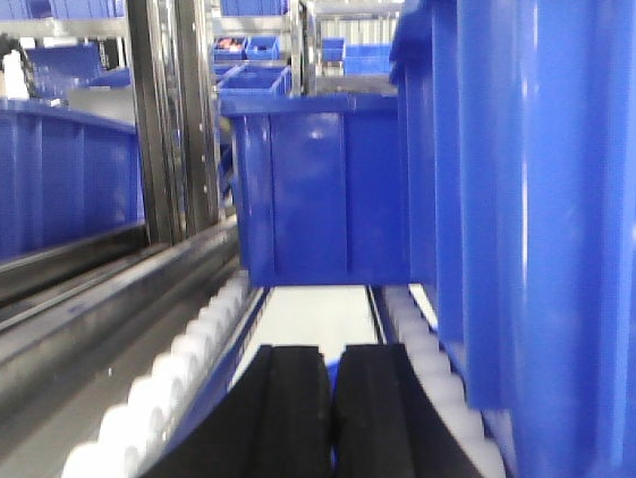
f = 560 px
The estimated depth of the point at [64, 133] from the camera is 735 mm.
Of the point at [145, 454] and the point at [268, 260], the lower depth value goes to the point at [145, 454].
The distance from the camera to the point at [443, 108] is 268 mm.
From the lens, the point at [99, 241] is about 675 mm away.
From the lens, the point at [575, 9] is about 157 mm away.
